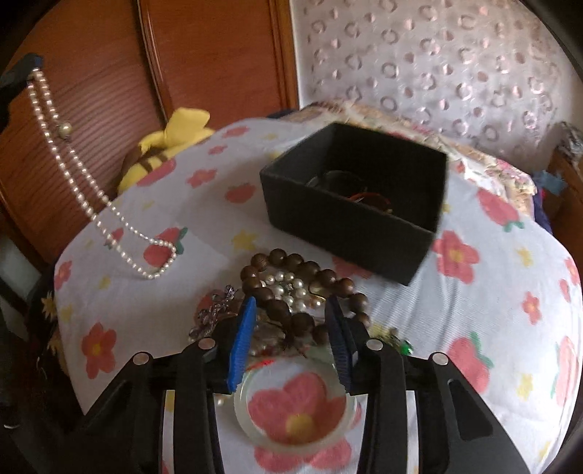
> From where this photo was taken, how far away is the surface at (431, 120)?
About 1374 millimetres.
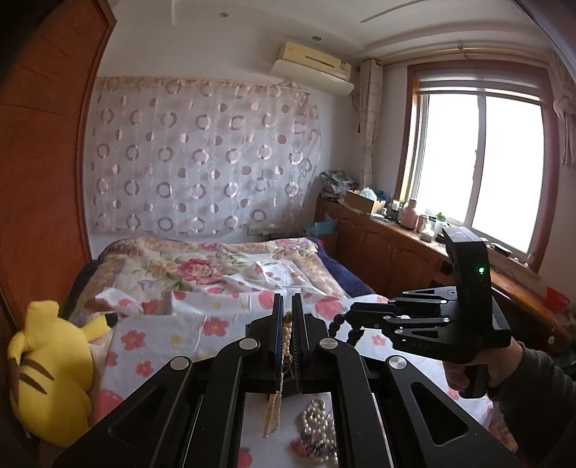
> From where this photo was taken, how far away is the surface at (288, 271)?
About 1217 millimetres.
